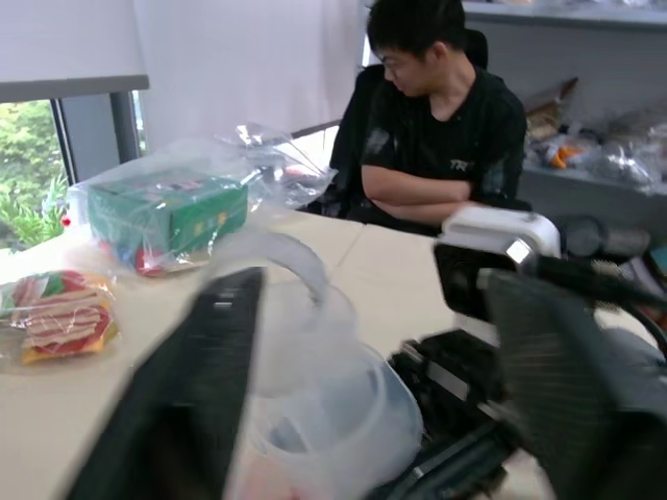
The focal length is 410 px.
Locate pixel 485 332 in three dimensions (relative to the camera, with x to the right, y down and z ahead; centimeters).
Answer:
(7.0, 3.8, 19.0)

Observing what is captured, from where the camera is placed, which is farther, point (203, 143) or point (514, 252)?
point (203, 143)

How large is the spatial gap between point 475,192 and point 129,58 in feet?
2.681

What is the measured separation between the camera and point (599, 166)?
1.335 meters

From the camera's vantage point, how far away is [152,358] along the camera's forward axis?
0.070 metres

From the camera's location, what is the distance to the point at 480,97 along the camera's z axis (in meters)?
0.943

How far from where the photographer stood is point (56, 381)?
0.346 meters

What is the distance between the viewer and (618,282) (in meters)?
0.147

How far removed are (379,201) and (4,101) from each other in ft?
2.537

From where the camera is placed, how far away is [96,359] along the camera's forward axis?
14.63 inches

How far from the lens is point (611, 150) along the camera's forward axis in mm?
1339

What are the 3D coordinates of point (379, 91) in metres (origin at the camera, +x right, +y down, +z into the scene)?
(0.112, -0.401, 1.016)

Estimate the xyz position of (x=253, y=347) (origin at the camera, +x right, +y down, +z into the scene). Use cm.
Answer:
(-1.7, 2.0, 8.6)

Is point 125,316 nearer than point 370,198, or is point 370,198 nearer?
point 125,316

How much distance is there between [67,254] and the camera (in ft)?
1.698

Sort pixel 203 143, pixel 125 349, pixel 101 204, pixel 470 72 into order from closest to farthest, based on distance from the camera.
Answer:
pixel 125 349 < pixel 101 204 < pixel 203 143 < pixel 470 72

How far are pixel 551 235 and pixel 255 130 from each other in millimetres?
605

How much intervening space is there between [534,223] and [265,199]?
545 millimetres

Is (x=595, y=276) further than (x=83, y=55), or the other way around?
(x=83, y=55)

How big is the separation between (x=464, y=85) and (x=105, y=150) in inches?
32.51

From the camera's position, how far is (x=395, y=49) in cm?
87.2

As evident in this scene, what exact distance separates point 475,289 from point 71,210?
0.544 metres

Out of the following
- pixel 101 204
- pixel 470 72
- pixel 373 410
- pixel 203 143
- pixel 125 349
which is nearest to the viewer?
pixel 373 410
